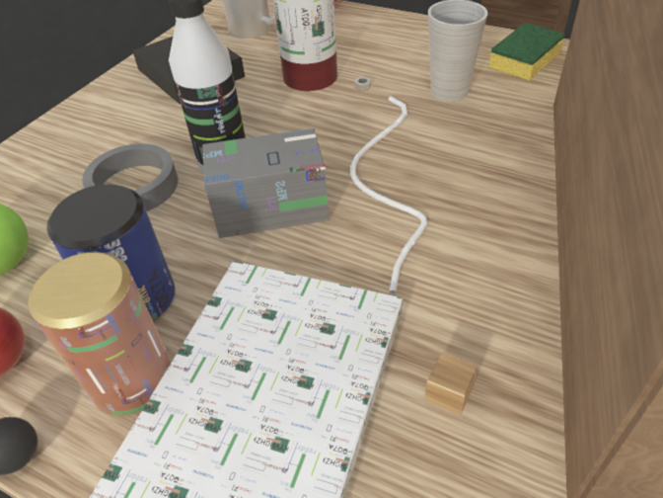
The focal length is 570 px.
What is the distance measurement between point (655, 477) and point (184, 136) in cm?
59.8

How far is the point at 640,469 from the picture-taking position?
0.317 m

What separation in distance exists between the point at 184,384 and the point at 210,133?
0.279m

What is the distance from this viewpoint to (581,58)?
0.563m

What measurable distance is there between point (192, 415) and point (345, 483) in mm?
123

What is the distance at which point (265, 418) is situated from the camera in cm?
42.1

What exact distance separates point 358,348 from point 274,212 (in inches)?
7.07

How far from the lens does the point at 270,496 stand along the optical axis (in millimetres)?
382

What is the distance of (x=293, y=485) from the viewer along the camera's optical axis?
38.6 centimetres

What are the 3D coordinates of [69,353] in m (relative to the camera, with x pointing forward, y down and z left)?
(0.387, 0.070, 0.175)

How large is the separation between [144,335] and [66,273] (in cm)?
6.8

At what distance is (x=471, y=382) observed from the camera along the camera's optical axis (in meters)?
0.422

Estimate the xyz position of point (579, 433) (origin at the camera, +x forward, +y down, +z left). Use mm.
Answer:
(379, 123, -165)

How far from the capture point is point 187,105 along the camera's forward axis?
0.589 metres

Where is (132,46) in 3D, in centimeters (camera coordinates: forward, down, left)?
(247.1, -86.3, 84.9)

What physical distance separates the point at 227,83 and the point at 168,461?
1.193ft

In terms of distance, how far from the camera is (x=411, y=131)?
0.694m

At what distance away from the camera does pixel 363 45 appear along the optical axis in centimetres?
85.1

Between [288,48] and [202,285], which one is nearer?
[202,285]
